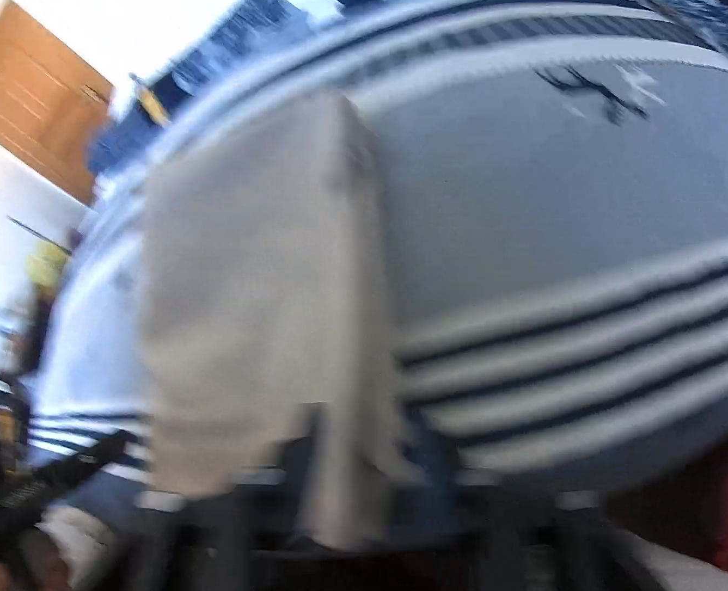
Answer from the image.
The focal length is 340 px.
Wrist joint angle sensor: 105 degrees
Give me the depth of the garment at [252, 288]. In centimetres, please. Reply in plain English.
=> Depth: 21.6cm.
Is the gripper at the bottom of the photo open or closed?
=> It appears to be open.
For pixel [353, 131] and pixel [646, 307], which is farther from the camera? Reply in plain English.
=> Pixel [353, 131].
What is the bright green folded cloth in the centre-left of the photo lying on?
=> The cloth is beige, not green; it lies on striped fabric.
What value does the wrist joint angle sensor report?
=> 105 degrees
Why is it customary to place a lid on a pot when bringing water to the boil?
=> A lid retains heat and steam, so the water boils sooner and less energy is used.
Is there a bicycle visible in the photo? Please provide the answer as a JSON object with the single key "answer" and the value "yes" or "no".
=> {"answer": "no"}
